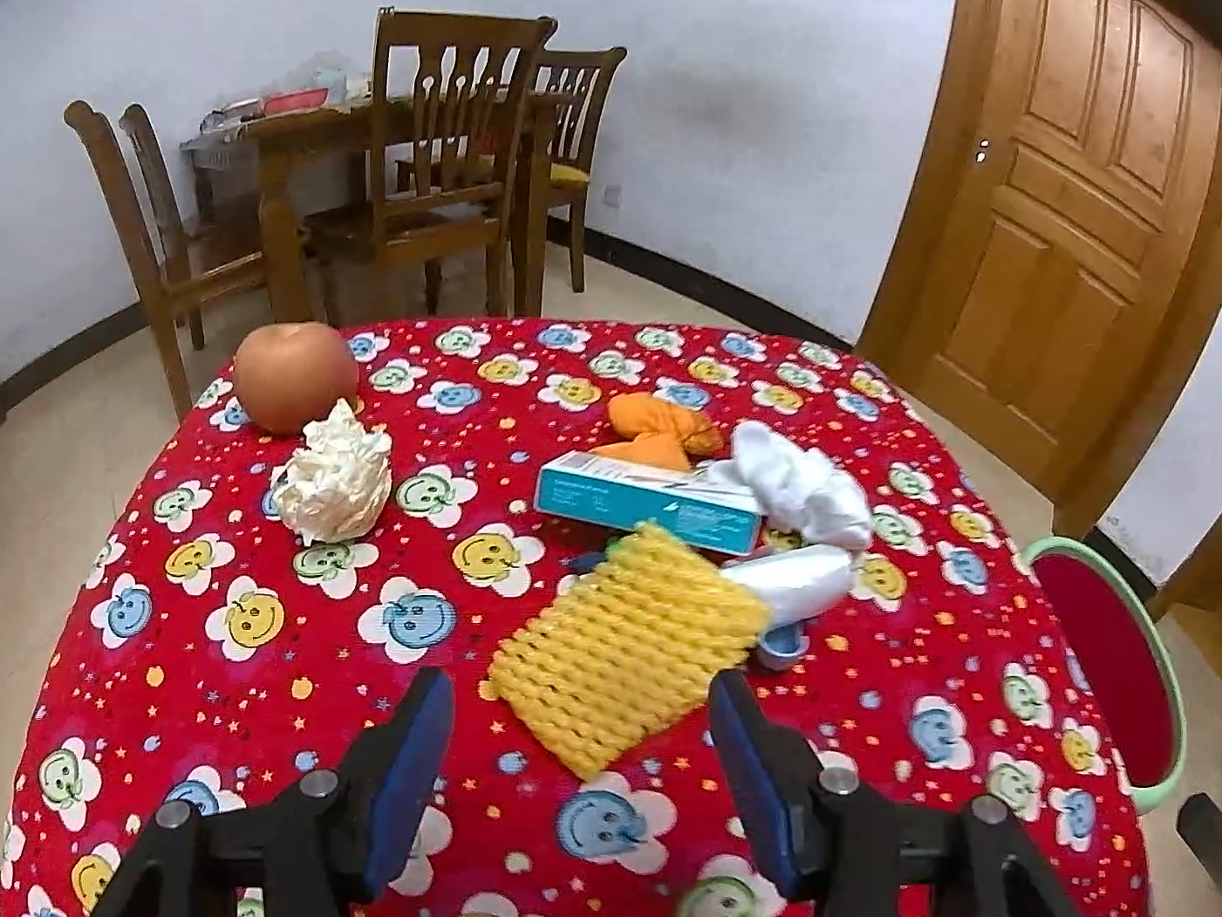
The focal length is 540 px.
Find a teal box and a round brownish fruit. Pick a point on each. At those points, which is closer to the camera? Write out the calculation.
Teal box: at (590, 488), depth ≈ 21.4 cm
Round brownish fruit: at (295, 373), depth ≈ 25.2 cm
Comparison: 21.4 < 25.2
Closer: teal box
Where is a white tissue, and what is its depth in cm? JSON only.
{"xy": [333, 492], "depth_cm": 19.4}
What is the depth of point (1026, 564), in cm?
26.5
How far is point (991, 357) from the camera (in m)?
1.31
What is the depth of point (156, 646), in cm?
17.3
